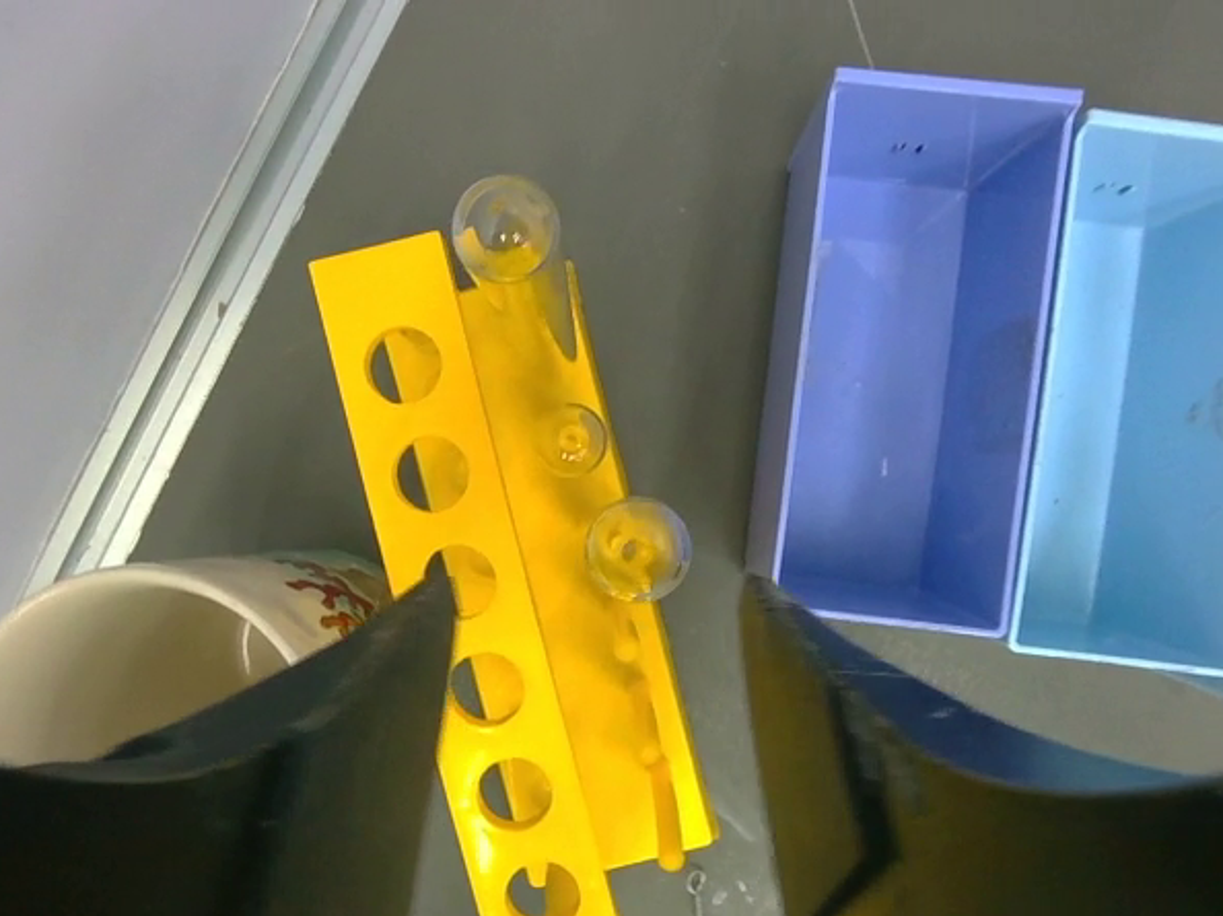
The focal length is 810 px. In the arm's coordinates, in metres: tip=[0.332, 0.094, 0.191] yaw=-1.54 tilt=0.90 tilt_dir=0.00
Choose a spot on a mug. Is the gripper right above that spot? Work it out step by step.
Mug: pixel (108, 649)
Going straight down, the gripper lands at: (584, 558)
Offset right in the picture ≈ -0.135 m
Offset up in the picture ≈ -0.022 m
Picture right, in the arm's axes = (cos(yaw), sin(yaw)) = (cos(-1.54), sin(-1.54)) = (0.031, -1.000)
Picture up, in the arm's axes = (-sin(yaw), cos(yaw)) = (1.000, 0.031)
Move = offset right × picture right + offset up × picture up = -0.135 × (0.031, -1.000) + (-0.022) × (1.000, 0.031) = (-0.026, 0.134) m
Target = tip + move = (0.332, 0.094) + (-0.026, 0.134) = (0.306, 0.228) m
Length of the move = √((-0.026)² + 0.134²) = 0.136 m
Lined up (within 0.02 m)? 0.136 ≥ 0.02, so no
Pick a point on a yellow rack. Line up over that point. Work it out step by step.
Yellow rack: pixel (519, 702)
Going straight down, the gripper lands at: (584, 558)
Offset right in the picture ≈ -0.019 m
Offset up in the picture ≈ -0.038 m
Picture right, in the arm's axes = (cos(yaw), sin(yaw)) = (cos(-1.54), sin(-1.54)) = (0.031, -1.000)
Picture up, in the arm's axes = (-sin(yaw), cos(yaw)) = (1.000, 0.031)
Move = offset right × picture right + offset up × picture up = -0.019 × (0.031, -1.000) + (-0.038) × (1.000, 0.031) = (-0.039, 0.018) m
Target = tip + move = (0.332, 0.094) + (-0.039, 0.018) = (0.293, 0.112) m
Length of the move = √((-0.039)² + 0.018²) = 0.043 m
Lined up already (within 0.02 m)? 0.043 ≥ 0.02, so no
